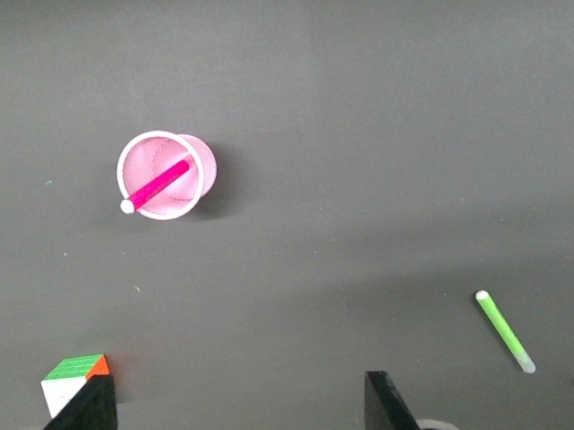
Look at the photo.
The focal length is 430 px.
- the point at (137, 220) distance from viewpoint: 54.2 centimeters.
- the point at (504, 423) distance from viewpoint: 59.0 centimeters.
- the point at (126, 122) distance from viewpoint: 52.0 centimeters.
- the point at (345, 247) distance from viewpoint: 54.6 centimeters.
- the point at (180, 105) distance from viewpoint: 51.6 centimeters.
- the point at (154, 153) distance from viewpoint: 51.4 centimeters.
